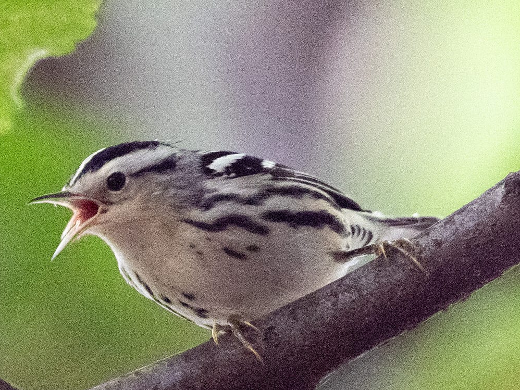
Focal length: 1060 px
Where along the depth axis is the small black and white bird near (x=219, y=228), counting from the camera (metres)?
I'd estimate 0.27 m.

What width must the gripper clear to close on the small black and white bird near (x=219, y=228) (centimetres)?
5 cm or so.

